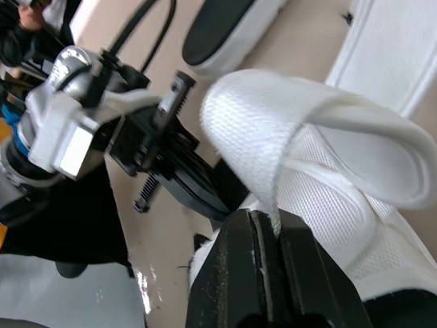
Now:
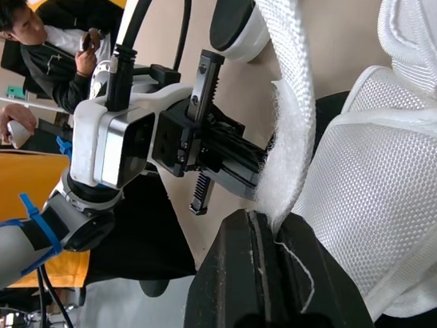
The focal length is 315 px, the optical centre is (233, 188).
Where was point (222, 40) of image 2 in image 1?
[193, 55]
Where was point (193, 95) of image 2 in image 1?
[161, 108]
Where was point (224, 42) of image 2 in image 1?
[195, 59]
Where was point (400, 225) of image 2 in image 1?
hidden
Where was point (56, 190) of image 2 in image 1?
out of view
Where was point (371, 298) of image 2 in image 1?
hidden
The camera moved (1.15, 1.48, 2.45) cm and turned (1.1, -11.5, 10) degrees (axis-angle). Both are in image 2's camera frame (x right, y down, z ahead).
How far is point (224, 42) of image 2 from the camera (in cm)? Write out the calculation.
Match in image 1: (195, 59)
Lens distortion: small
Corrected for the turn = (195, 59) rotated by (-1.1, 11.5, -10) degrees = (237, 70)
Shift in y = 70 − 42 = 28 px
Pixels from centre = 70 − 188 = -118 px
Depth = (focal length × move down − pixels from centre × move ahead) / shift = (315 × 1.48 − (-118) × 2.45) / 28 = (466.2 − (-289.1)) / 28 = 755.3 / 28 = 27.0 cm
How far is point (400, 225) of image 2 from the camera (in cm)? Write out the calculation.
Match in image 1: hidden, so can't triangulate
Estimated depth ≈ 11.2 cm
